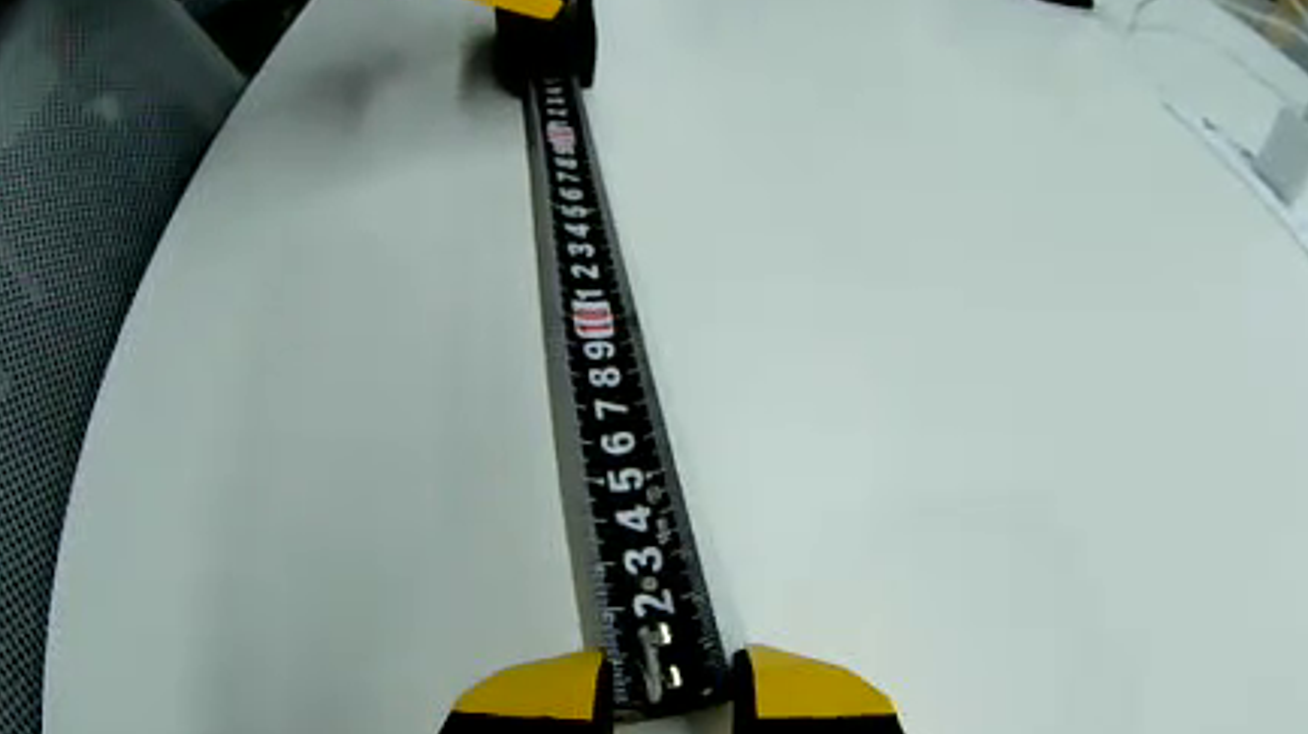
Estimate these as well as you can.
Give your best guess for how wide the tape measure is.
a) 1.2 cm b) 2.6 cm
b

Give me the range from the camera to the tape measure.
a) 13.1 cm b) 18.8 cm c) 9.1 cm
a

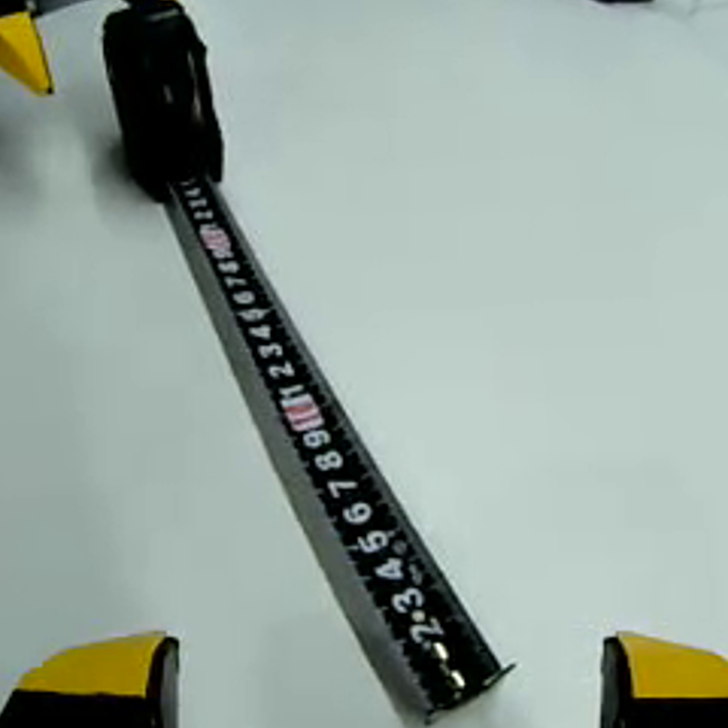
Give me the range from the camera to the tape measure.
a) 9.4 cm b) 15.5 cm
b

